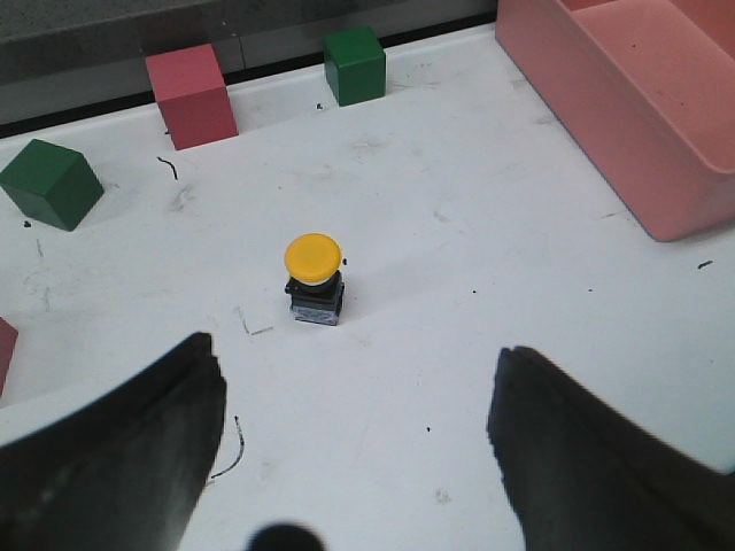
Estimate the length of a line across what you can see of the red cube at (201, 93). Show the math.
Real size ≈ 5.6 cm
Endpoints: (159, 104), (225, 87)
Size in the image = √((225 − 159)² + (104 − 87)²) = 68 px
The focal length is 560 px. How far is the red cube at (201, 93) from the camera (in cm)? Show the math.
Distance from the camera = focal length × real size ÷ size in the image = 560 × 5.6 ÷ 68 = 46.1 cm
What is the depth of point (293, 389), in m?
0.39
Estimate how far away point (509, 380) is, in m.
0.10
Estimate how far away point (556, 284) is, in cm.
44.2
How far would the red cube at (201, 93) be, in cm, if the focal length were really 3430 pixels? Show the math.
Distance from the camera = focal length × real size ÷ size in the image = 3430 × 5.6 ÷ 68 = 282.5 cm
